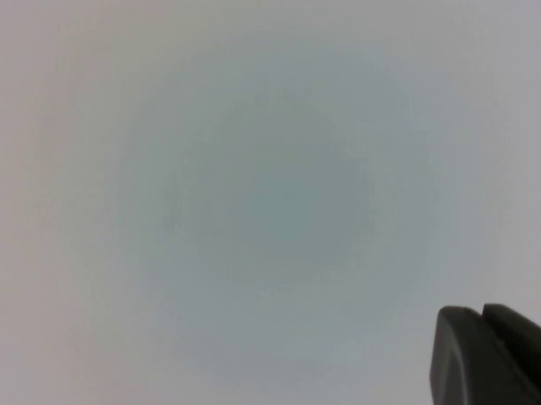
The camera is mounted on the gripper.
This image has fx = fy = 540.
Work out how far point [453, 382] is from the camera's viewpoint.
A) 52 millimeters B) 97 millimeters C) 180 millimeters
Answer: B
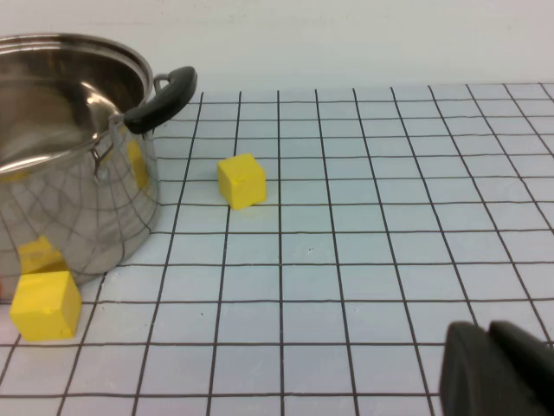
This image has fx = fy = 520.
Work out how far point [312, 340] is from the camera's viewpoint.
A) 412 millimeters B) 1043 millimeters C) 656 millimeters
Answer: A
